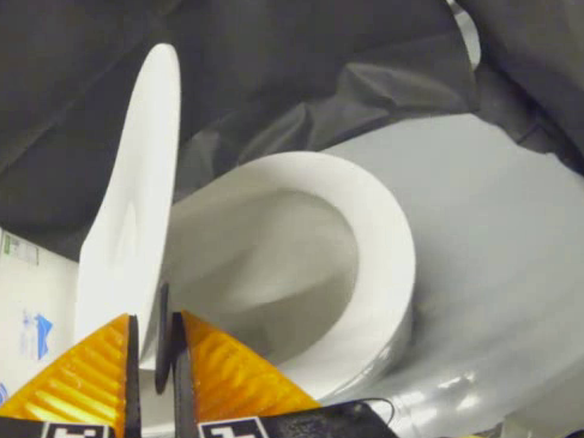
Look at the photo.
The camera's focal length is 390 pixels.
How far back from the lens is the black cloth wall seen at (95, 3)?
Approximately 0.622 m.
Estimate how far from the lens the spot at pixel (467, 113) is.
Approximately 0.777 m.
Need depth of the spot at pixel (471, 246) from the camera.
Approximately 0.624 m.
Distance from camera: which is greater, the spot at pixel (139, 35) or the spot at pixel (256, 127)?
The spot at pixel (256, 127).
Let me know the depth of the spot at pixel (197, 48).
Approximately 0.818 m.
What's the distance from my viewpoint to the spot at pixel (380, 78)?
Approximately 0.867 m.
Please report the distance between the lens and the spot at pixel (425, 159).
Approximately 0.769 m.
